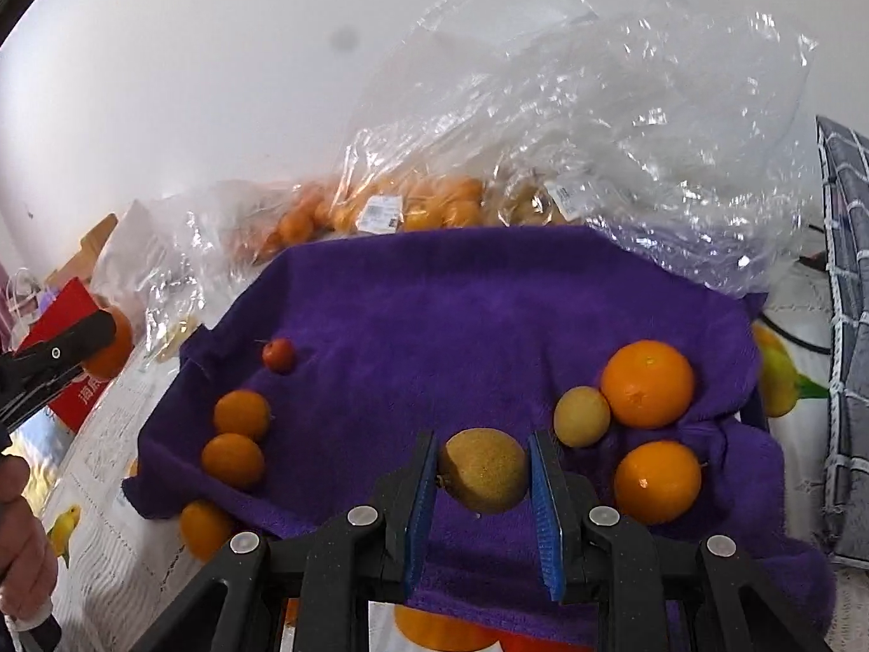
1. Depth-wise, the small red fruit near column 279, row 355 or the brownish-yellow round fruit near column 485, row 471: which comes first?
The brownish-yellow round fruit
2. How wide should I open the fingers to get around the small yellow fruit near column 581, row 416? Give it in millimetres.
24 millimetres
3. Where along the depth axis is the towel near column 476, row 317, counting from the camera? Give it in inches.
9.4 inches
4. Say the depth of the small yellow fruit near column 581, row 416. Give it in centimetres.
15.2 centimetres
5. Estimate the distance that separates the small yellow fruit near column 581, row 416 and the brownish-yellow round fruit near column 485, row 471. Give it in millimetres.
63 millimetres
